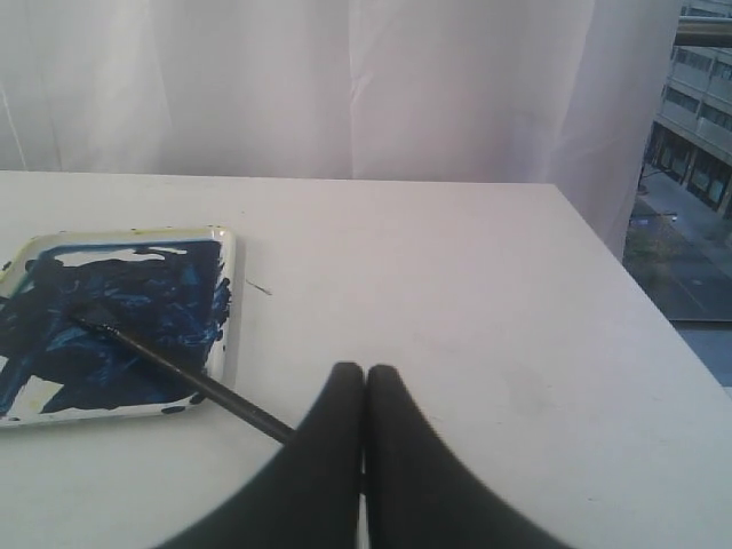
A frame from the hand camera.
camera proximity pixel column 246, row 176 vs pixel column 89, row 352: pixel column 89, row 352
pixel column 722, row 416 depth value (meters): 0.379
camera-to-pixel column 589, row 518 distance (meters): 0.312
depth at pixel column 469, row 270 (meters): 0.548
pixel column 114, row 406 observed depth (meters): 0.378
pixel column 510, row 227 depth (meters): 0.624
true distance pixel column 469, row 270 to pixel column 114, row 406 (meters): 0.328
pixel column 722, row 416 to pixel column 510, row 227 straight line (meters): 0.291
